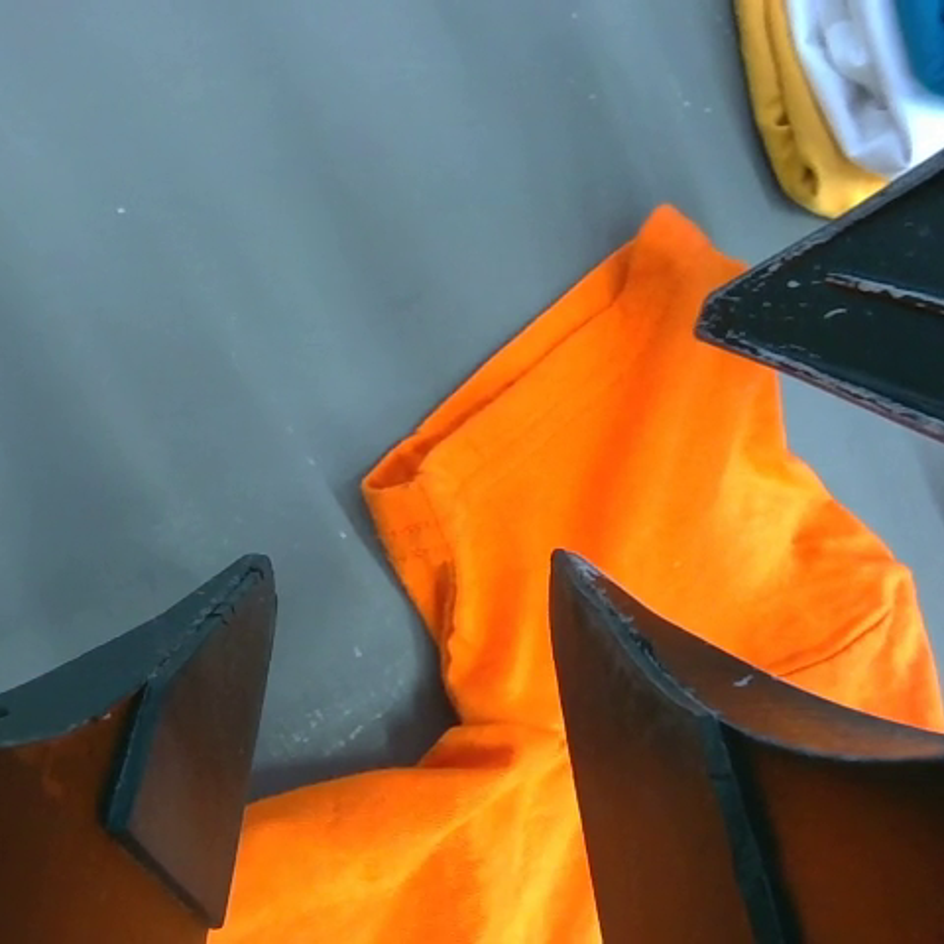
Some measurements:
> Relative to my fingertips, how far to the side is the orange cloth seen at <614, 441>?
Right by 6 cm.
> I want to know the distance between the gripper fingertips and the fabric seen at <889, 122>.
26 cm.
> fingertips to the orange cloth, forward component along the approach axis only?
7 cm.
